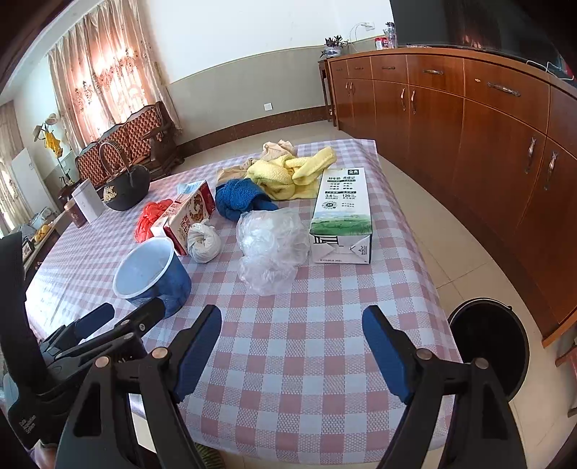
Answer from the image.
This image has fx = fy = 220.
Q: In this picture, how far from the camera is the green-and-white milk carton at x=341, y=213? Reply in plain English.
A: The z-distance from the camera to the green-and-white milk carton at x=341, y=213 is 193 mm.
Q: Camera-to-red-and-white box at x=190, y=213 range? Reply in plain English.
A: The red-and-white box at x=190, y=213 has a depth from the camera of 267 mm.
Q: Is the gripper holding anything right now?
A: No, the black jaws in the foreground are open with nothing between them.
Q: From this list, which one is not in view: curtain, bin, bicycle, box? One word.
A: Bicycle
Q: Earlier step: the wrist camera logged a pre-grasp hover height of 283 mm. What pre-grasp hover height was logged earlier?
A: 283 mm
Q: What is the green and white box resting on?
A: The green and white box is on the table with the checkered cloth.
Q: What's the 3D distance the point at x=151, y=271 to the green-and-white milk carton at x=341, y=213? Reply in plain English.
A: Between the point at x=151, y=271 and the green-and-white milk carton at x=341, y=213, the distance is 224 mm.
